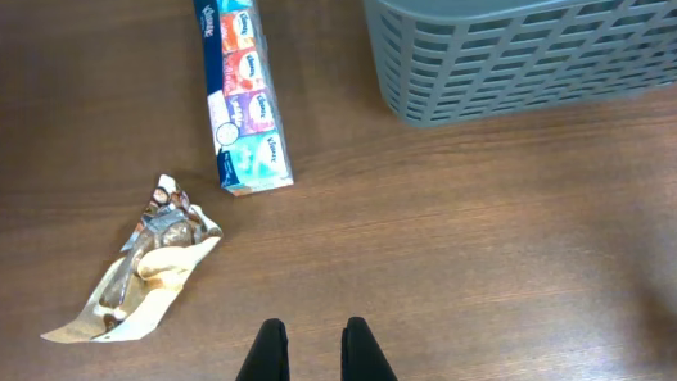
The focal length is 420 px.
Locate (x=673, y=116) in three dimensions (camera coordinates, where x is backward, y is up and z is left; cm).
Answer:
(-49.4, 8.9, -39.9)

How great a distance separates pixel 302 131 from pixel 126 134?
22.7 centimetres

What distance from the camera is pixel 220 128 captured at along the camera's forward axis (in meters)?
0.46

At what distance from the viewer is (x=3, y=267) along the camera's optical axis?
1.624 feet

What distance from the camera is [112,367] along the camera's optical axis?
45.9cm

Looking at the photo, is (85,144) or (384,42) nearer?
(384,42)

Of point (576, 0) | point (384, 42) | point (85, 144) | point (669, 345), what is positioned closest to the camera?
point (576, 0)

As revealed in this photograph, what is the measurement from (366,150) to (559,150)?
227 millimetres

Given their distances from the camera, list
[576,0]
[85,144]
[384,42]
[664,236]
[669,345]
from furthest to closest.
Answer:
1. [85,144]
2. [664,236]
3. [669,345]
4. [384,42]
5. [576,0]

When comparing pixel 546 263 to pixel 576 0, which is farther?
pixel 546 263

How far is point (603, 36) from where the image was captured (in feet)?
0.98

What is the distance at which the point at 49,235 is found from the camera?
1.647 ft

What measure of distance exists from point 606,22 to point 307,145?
325mm

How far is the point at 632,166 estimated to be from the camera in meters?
0.48

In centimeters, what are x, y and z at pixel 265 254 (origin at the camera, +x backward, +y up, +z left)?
(-48.1, -7.4, 8.5)

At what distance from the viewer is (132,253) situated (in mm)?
448

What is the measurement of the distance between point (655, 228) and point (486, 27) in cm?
35.5

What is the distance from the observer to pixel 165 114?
0.53 metres

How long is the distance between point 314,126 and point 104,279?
0.30 meters

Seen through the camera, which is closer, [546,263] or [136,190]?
[546,263]

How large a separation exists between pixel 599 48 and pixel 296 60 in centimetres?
34.4

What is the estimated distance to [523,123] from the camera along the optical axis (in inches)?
19.81

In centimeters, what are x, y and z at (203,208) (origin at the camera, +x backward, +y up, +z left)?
(-49.9, -2.2, 16.2)
